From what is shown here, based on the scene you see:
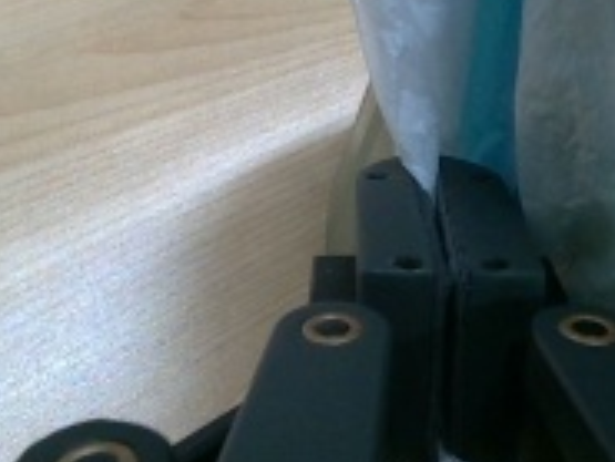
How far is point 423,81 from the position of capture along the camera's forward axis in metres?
0.12

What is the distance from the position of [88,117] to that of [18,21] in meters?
0.04

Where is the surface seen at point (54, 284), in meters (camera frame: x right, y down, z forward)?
(-0.063, 0.013, 0.188)

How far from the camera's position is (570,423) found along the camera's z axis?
65 millimetres

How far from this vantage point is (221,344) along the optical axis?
0.627ft

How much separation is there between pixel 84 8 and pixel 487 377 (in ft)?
0.60

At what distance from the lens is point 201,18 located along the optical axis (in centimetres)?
23.2

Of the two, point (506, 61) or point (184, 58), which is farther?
point (184, 58)

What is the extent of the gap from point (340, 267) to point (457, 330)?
0.071 ft

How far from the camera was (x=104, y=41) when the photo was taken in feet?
0.72

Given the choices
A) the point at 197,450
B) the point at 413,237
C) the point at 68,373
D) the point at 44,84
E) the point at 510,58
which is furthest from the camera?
the point at 44,84

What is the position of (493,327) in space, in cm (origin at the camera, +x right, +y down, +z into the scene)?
(2.2, 1.2, 8.5)

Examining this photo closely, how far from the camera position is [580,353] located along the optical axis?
7.1 cm

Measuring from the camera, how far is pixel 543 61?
0.338 feet

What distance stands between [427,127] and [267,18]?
0.443 ft

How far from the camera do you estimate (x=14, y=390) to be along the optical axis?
0.18 meters

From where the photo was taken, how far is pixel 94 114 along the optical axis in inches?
8.25

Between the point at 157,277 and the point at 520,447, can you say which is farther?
the point at 157,277

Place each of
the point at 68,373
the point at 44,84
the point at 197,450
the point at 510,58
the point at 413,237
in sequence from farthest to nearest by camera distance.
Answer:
the point at 44,84
the point at 68,373
the point at 510,58
the point at 413,237
the point at 197,450

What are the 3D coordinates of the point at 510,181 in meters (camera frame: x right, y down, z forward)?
(0.035, -0.009, 0.121)

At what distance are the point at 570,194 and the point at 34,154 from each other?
0.15 metres

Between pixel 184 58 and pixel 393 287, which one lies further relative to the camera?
pixel 184 58

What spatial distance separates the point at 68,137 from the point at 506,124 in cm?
13.1
